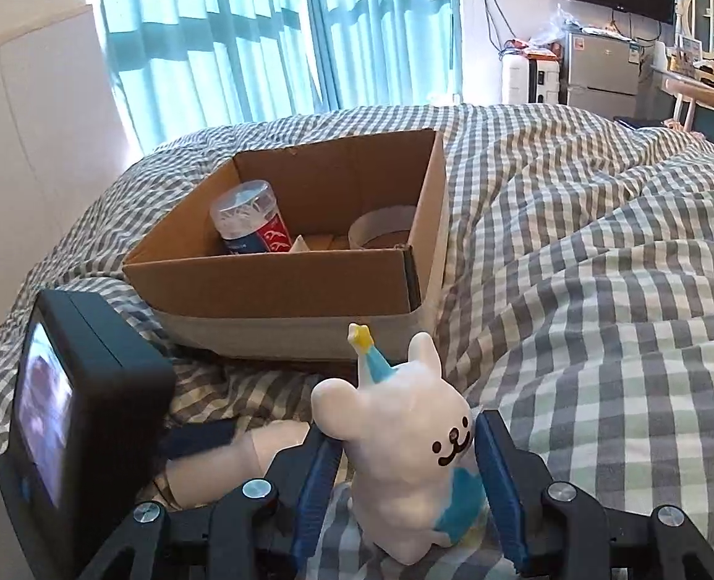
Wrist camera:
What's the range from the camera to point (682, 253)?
7.5 inches
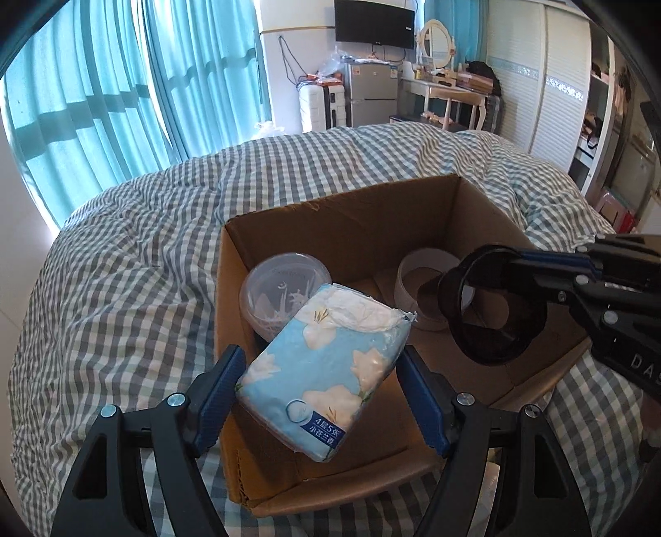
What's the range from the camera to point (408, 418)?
6.9 inches
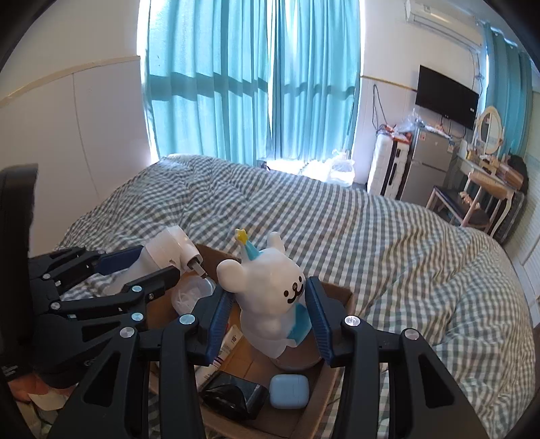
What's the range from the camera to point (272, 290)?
3.9 inches
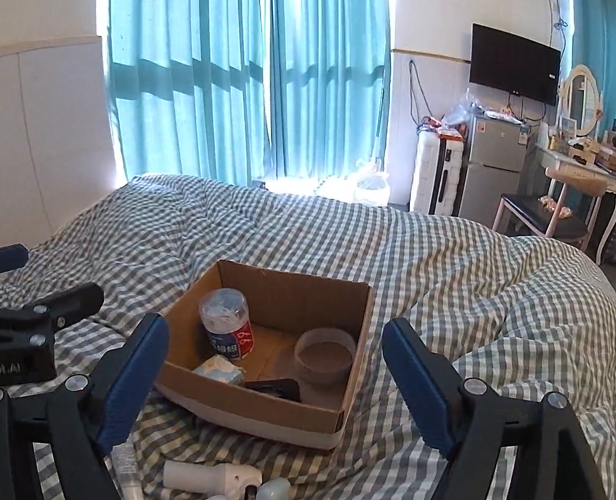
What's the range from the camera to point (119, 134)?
38.3 inches
